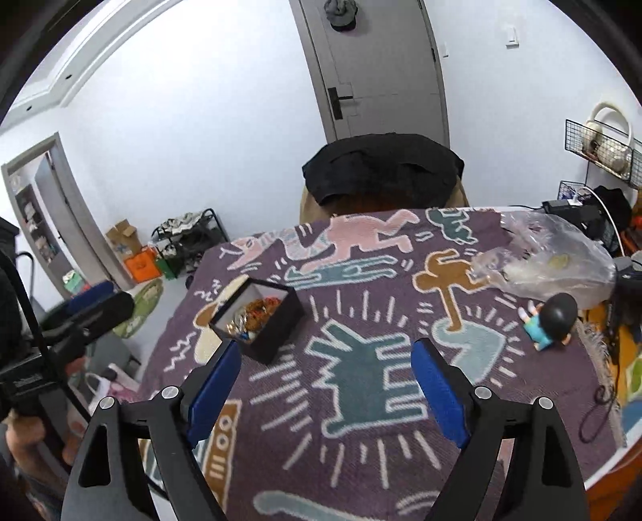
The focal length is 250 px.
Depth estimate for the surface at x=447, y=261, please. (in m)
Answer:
Close to 0.431 m.
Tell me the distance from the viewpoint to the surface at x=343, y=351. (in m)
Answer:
I'd estimate 0.343 m.
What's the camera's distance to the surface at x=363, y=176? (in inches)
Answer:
Depth: 27.0 in.
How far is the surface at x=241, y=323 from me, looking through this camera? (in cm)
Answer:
Around 38.8 cm.
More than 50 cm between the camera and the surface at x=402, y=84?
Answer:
yes
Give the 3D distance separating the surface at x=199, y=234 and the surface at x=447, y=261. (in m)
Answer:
About 1.915 m.
